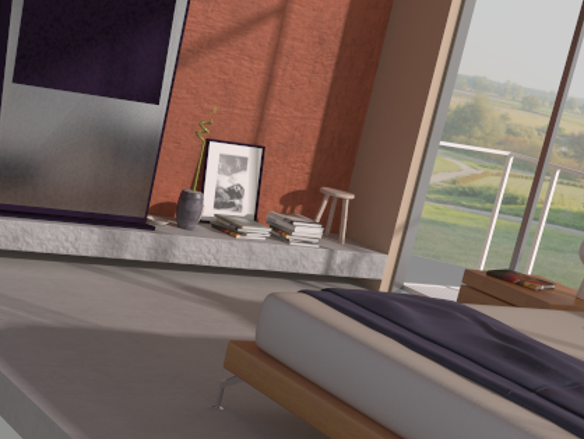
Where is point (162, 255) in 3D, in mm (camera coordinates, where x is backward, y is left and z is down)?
(-7604, 793, 217)

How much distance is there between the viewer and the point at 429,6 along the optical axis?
8.55 meters

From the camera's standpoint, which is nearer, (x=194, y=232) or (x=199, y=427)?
(x=199, y=427)

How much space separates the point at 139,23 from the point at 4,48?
852 mm

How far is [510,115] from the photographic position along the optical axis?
82.7 ft

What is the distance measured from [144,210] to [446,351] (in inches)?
127

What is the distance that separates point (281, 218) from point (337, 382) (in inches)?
142

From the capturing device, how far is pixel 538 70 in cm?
2505

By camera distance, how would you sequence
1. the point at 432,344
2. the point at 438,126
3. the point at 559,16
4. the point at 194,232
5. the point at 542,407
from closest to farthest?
the point at 542,407 → the point at 432,344 → the point at 194,232 → the point at 438,126 → the point at 559,16

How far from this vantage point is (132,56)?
24.0 feet

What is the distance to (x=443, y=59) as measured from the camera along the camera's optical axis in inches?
334

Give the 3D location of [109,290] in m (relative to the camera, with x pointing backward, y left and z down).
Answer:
(-7.00, 1.04, 0.40)

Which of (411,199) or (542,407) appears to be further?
(411,199)

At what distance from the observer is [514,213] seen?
25439mm

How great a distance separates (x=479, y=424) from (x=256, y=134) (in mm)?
4580

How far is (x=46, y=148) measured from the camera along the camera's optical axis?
711 centimetres

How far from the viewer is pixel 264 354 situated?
519cm

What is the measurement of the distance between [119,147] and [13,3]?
1072 mm

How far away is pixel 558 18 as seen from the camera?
24.9 metres

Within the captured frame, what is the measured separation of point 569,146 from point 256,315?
62.1 ft

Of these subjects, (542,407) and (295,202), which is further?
(295,202)

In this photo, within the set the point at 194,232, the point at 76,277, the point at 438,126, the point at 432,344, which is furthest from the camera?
the point at 438,126

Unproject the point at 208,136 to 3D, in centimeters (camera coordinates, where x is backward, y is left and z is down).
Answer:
(-827, 55, -55)
